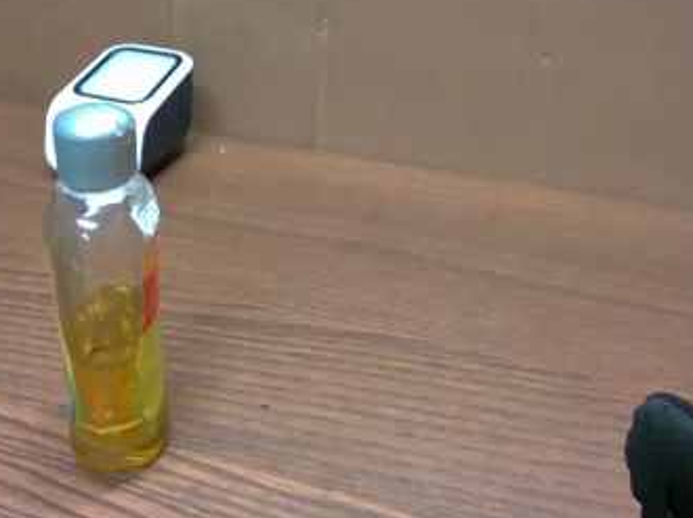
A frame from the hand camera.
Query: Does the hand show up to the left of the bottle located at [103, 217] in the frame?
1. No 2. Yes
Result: 1. No
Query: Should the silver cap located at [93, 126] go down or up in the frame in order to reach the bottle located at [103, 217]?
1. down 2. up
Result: 1. down
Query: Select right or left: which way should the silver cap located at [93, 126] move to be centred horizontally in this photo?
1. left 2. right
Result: 2. right
